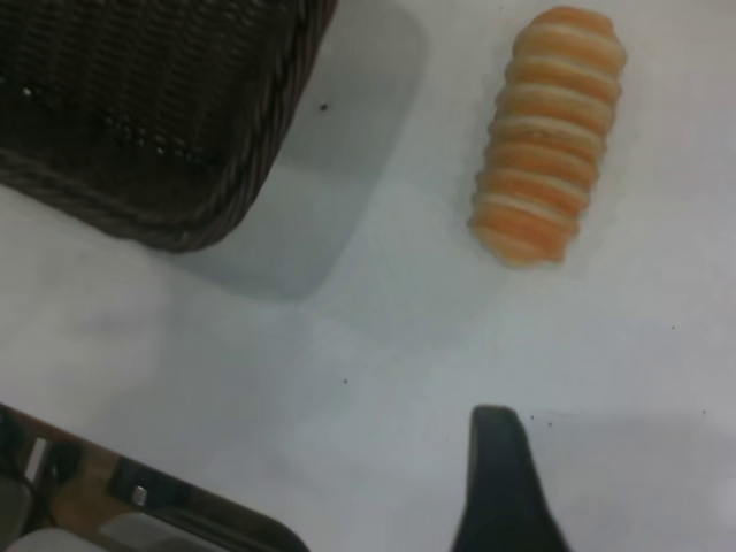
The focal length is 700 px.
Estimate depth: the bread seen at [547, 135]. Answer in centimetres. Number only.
37
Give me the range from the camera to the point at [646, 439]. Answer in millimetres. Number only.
371
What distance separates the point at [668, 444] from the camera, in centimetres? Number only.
37
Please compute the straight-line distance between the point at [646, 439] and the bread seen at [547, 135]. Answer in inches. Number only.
7
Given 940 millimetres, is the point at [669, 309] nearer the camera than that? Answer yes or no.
Yes
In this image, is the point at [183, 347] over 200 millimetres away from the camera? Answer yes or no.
Yes
